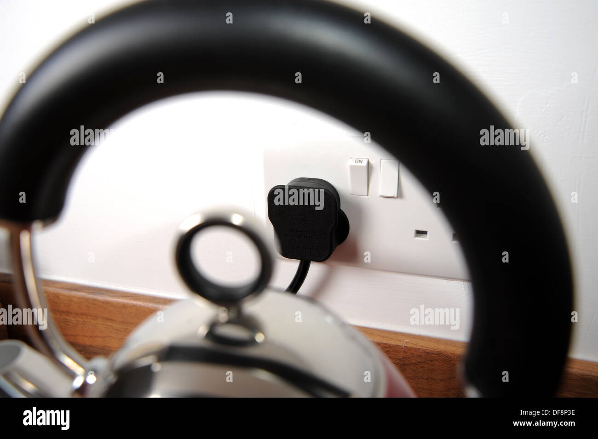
- Tell me how long the white double wall socket is, end to end. Give it in centimeters.
- The real-world length of the white double wall socket comes to approximately 15.7 centimeters.
- Does the chrome ring lid handle at x=201, y=281 measure less than 7.4 centimeters from side to side? Return a boolean.
- true
- Can I get the width of the socket rocker switch at x=358, y=175 in centimeters?
- The socket rocker switch at x=358, y=175 is roughly 1.3 centimeters across.
- Camera-to-socket rocker switch at x=358, y=175 range in centimeters?
- From the lens, the socket rocker switch at x=358, y=175 is about 44.6 centimeters away.
